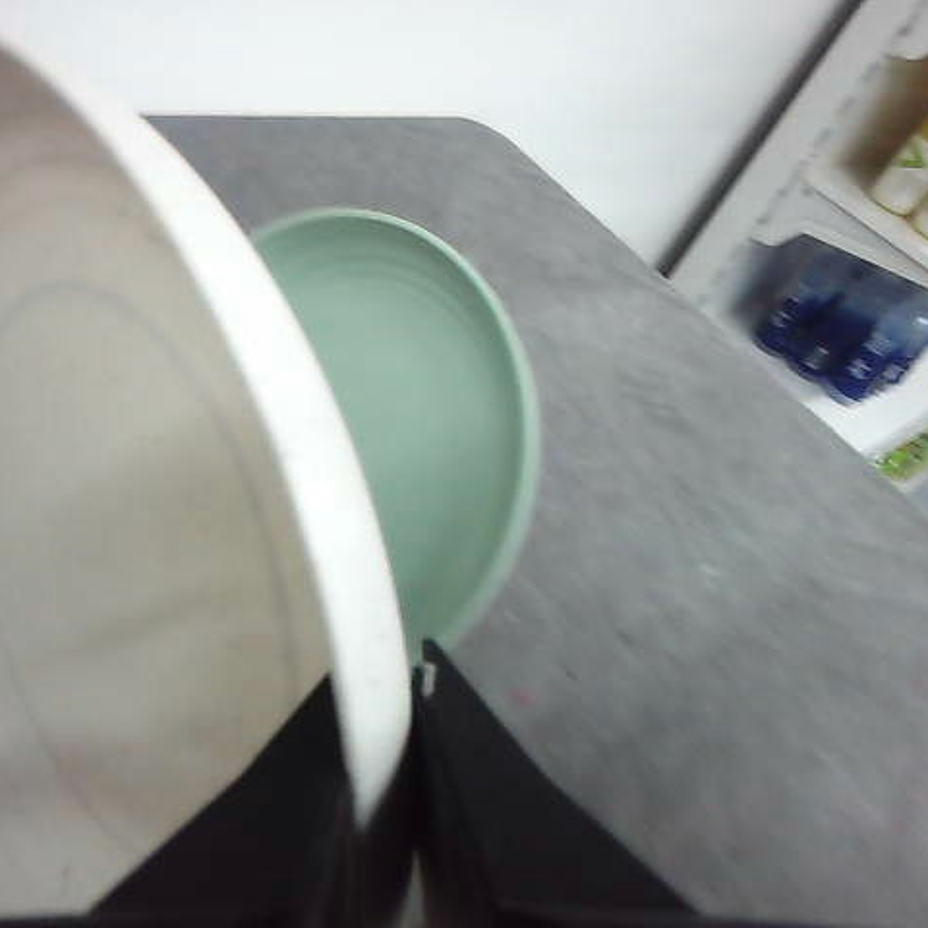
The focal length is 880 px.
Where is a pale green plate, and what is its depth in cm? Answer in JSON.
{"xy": [414, 343], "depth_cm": 36.7}
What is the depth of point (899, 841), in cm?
47.2
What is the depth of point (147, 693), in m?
0.166
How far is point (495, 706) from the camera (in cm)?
43.8
